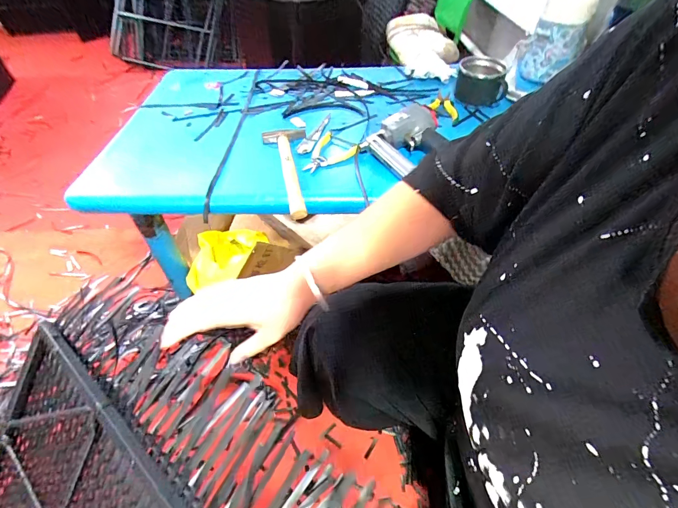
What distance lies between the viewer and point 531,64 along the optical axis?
845 millimetres

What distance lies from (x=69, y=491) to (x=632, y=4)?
3.841 ft

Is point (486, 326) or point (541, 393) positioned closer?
point (541, 393)

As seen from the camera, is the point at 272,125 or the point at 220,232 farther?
the point at 220,232

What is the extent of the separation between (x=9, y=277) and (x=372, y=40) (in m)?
2.073

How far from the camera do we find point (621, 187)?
19.4cm

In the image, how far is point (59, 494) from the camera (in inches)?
18.80

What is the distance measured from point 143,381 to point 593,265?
527 mm

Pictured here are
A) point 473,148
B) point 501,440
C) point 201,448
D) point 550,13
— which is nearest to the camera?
point 501,440

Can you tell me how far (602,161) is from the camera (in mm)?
211

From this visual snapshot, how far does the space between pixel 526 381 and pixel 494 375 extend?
24 millimetres

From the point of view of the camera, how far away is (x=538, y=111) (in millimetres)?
260

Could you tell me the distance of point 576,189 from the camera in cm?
22.6

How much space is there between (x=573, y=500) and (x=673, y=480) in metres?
0.050

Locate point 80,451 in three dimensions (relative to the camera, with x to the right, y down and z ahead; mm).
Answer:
(-365, 280, 472)

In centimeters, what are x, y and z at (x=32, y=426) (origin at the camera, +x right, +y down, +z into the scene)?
(-48.4, 27.2, 52.7)

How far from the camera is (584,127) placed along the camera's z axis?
223 millimetres

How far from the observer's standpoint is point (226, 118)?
0.803 metres

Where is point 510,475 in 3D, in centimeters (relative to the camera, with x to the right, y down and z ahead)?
(11.2, 14.5, 21.9)

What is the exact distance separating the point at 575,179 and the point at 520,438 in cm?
17.4

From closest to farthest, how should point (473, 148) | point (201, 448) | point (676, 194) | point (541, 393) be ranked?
1. point (676, 194)
2. point (541, 393)
3. point (473, 148)
4. point (201, 448)

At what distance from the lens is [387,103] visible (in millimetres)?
841

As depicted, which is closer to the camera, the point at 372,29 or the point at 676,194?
the point at 676,194
